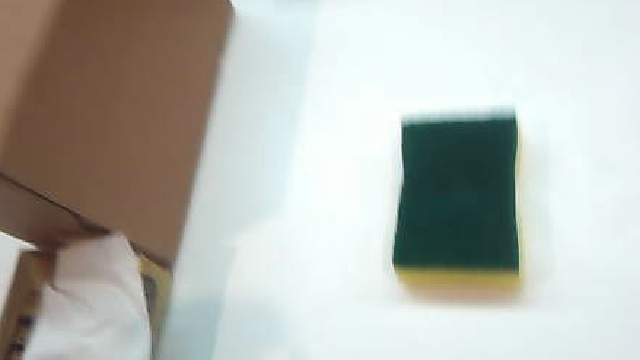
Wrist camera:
**How wide is the sponge at x=457, y=222, so I know how far to open the claw?**
about 0.064 metres

**I want to know how far the sponge at x=457, y=222 is from the camera.**
about 0.382 metres

**Tell me how far it is between the sponge at x=457, y=222 and the brown cardboard box at x=54, y=127.**
about 0.236 metres

